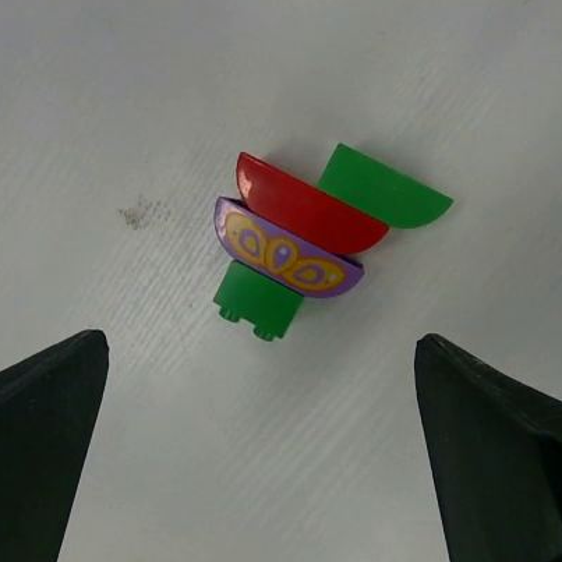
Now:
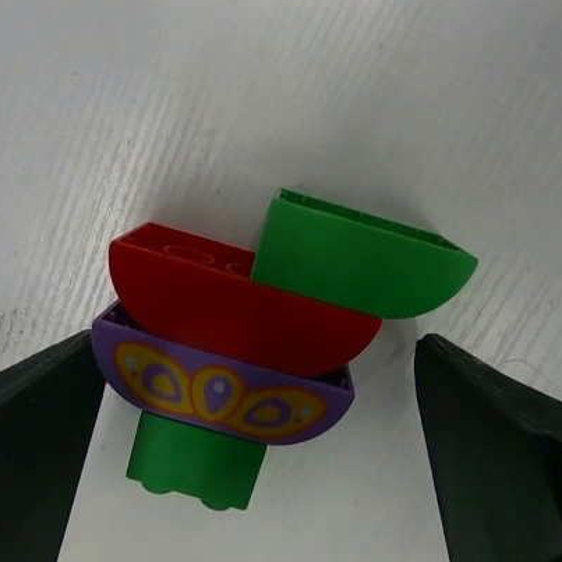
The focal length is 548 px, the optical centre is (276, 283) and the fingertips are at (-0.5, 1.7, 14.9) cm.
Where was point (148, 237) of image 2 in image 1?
[259, 160]
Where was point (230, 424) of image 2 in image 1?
[285, 277]
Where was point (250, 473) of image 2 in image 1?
[290, 312]
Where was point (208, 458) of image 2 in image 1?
[266, 297]
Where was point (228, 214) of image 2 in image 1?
[310, 161]
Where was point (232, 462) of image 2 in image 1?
[280, 303]
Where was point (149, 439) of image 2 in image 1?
[232, 278]
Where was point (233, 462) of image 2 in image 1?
[281, 303]
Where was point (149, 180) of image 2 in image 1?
[264, 135]
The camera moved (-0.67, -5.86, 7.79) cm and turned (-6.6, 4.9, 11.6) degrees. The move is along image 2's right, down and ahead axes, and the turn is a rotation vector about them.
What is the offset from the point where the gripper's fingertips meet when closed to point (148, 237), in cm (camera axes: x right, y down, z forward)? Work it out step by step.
Match in image 1: (259, 160)
Lens distortion: small
Corrected for the turn = (259, 160) rotated by (6.6, -4.9, -11.6) degrees = (179, 102)
Disparity in y = 102 − 237 = -135 px
Pixels from centre = 102 − 283 = -181 px
Depth = (focal length × move down − pixels from centre × move ahead) / disparity = (548 × (-5.86) − (-181) × 7.79) / (-135) = (-3211.28 − (-1409.99)) / (-135) = -1801.29 / (-135) = 13.3 cm
Right of the camera = (x − centre x) × depth / focal length = (148 − 276) × 13.3 / 548 = -3.1 cm
Down from the camera = (y − centre y) × depth / focal length = (237 − 283) × 13.3 / 548 = -1.1 cm
Offset = (right, down, depth) − fingertips = (-3.1, -1.1, 13.3) − (-0.5, 1.7, 14.9) = (-2.6, -2.8, -1.6) cm
Between the fingers? no
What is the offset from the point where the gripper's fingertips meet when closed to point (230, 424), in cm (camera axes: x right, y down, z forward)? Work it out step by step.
Match in image 1: (285, 277)
Lens distortion: small
Corrected for the turn = (285, 277) rotated by (6.6, -4.9, -11.6) degrees = (230, 217)
Disparity in y = 217 − 424 = -207 px
Pixels from centre = 217 − 283 = -66 px
Depth = (focal length × move down − pixels from centre × move ahead) / disparity = (548 × (-5.86) − (-66) × 7.79) / (-207) = (-3211.28 − (-514.14)) / (-207) = -2697.14 / (-207) = 13.0 cm
Right of the camera = (x − centre x) × depth / focal length = (230 − 276) × 13.0 / 548 = -1.1 cm
Down from the camera = (y − centre y) × depth / focal length = (424 − 283) × 13.0 / 548 = 3.3 cm
Offset = (right, down, depth) − fingertips = (-1.1, 3.3, 13.0) − (-0.5, 1.7, 14.9) = (-0.6, 1.6, -1.9) cm
Between the fingers? maybe
